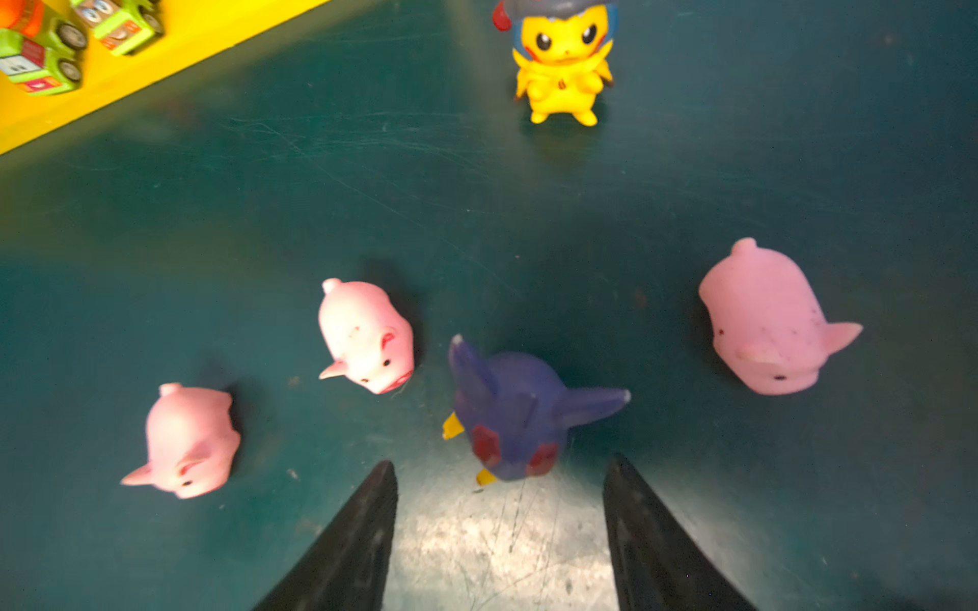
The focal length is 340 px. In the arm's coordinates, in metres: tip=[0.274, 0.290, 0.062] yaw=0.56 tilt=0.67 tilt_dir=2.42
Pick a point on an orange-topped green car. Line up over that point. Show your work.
Orange-topped green car: pixel (124, 24)
Going straight down, the gripper lands at: (518, 438)
Error right in the picture: about -0.220 m
Error up in the picture: about 0.203 m
Picture right, in the arm's axes = (cos(yaw), sin(yaw)) = (cos(0.56), sin(0.56)) = (0.847, 0.531)
Picture up, in the arm's axes = (-sin(yaw), cos(yaw)) = (-0.531, 0.847)
Move = error right * picture right + error up * picture up = -0.220 * (0.847, 0.531) + 0.203 * (-0.531, 0.847) = (-0.294, 0.055) m
Goal = tip + move = (0.274, 0.290) + (-0.294, 0.055) = (-0.020, 0.345) m
Distance to move = sqrt((-0.294)^2 + 0.055^2) = 0.299 m
Already lined up (within 0.02 m)? 0.299 >= 0.02, so no
